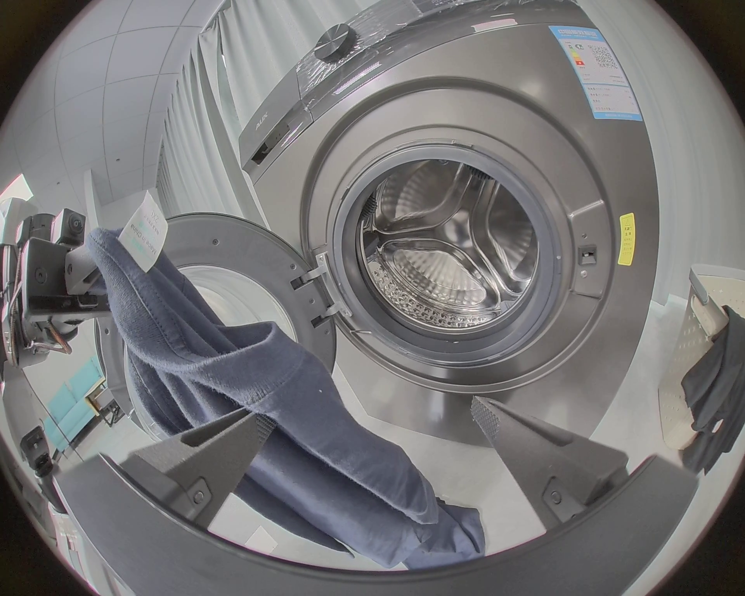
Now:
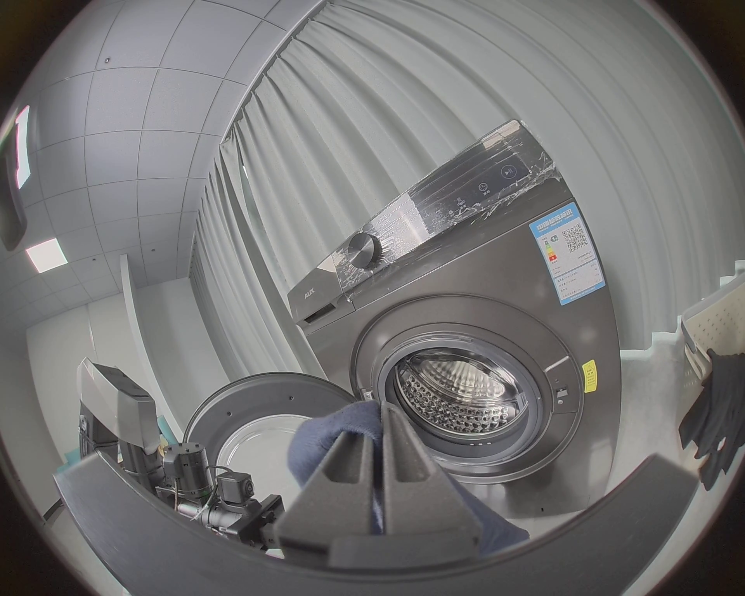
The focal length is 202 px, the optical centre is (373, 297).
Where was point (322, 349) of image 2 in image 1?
[269, 195]
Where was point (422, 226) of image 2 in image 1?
[414, 10]
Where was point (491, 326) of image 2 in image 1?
[499, 130]
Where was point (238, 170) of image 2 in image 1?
[215, 55]
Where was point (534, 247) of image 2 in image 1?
[556, 45]
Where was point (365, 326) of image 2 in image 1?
[324, 145]
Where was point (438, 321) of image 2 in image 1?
[424, 123]
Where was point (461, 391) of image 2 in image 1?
[436, 288]
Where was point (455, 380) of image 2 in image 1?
[430, 275]
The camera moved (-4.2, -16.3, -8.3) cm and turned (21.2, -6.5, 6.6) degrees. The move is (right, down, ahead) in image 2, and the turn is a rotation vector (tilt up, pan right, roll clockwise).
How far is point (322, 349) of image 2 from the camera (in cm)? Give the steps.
Same point in image 1: (269, 195)
Lens distortion: too large to triangulate
Depth by eye ≈ 49.2 cm
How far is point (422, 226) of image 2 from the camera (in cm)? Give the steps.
Same point in image 1: (414, 10)
Lens distortion: too large to triangulate
Depth by eye ≈ 27.2 cm
